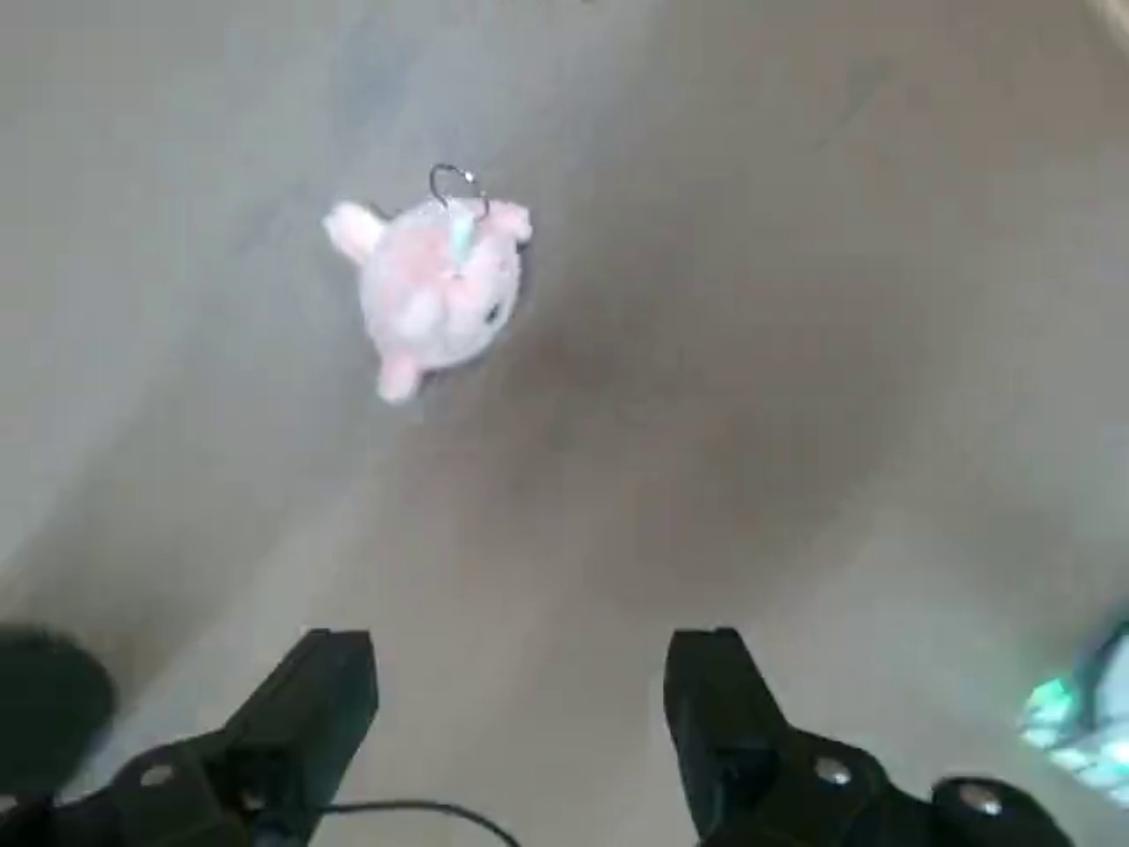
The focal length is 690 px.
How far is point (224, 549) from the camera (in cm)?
37.3
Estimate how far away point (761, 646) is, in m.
0.450
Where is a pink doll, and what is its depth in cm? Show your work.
Position in the image: (441, 265)
Edges: (362, 303), (518, 251)
Apparent size = √((518 − 362)² + (303 − 251)²) = 164 px
Real size ≈ 7.1 cm
Depth = focal length × real size ÷ apparent size = 690 × 7.1 ÷ 164 = 29.9 cm
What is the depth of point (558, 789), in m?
0.453
